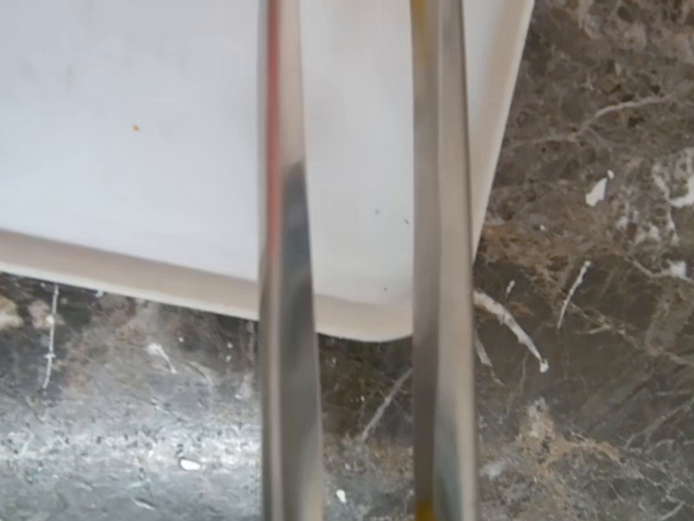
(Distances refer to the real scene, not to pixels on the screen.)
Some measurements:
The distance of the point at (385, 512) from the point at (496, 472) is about 4.7cm.
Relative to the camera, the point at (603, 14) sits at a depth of 17.5cm.
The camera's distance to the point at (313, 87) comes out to 16.1cm.
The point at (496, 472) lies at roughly 18.2cm from the camera.
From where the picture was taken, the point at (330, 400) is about 17.2cm away.
